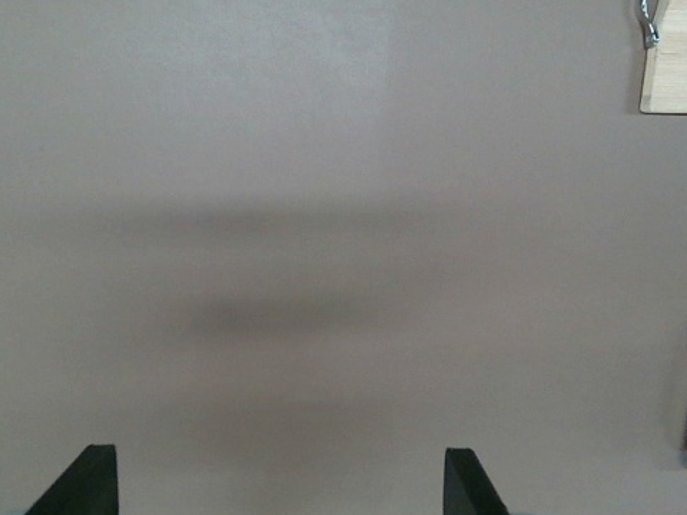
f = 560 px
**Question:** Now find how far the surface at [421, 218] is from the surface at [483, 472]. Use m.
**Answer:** Approximately 0.430 m

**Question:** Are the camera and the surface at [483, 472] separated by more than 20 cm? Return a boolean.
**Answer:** False

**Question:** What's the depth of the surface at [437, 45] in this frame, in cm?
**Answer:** Approximately 51.3 cm

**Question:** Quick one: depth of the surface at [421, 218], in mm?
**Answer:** Approximately 554 mm

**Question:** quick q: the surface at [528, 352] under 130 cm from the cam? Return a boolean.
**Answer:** True

